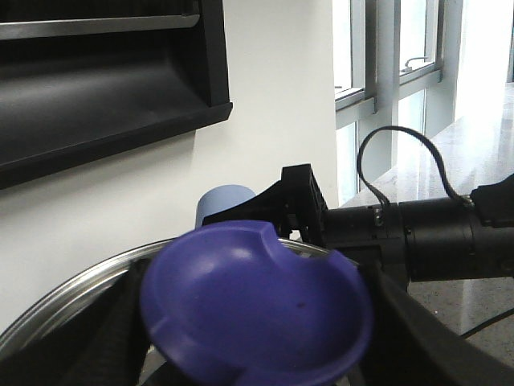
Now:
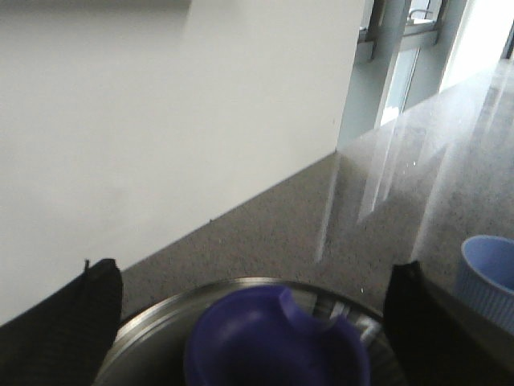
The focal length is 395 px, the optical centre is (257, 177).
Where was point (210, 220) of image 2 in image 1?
hidden
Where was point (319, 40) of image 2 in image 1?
[299, 132]
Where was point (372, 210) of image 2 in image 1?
hidden
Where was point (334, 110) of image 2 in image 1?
[329, 177]
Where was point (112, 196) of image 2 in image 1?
hidden
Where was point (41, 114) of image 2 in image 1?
[106, 239]
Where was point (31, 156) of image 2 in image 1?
hidden
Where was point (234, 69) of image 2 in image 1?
[233, 173]
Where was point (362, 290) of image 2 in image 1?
hidden
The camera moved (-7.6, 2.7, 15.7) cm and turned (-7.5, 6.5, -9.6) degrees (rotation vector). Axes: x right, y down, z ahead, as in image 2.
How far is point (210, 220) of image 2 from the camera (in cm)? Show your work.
In image 1: hidden, so can't triangulate
Depth by eye: about 53.6 cm
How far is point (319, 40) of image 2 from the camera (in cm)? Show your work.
In image 1: (299, 132)
Lens distortion: small
Corrected for the turn = (299, 132) rotated by (7.5, -6.5, 9.6) degrees = (266, 83)
Shift in x = 266 - 319 = -53 px
Pixels from centre = 266 - 257 = 9 px
Depth = (focal length * move right - pixels from centre * move ahead) / shift = (395 * (-7.6) - 9 * 15.7) / (-53) = (-3002 - 141.3) / (-53) = -3143.3 / (-53) = 59.3 cm
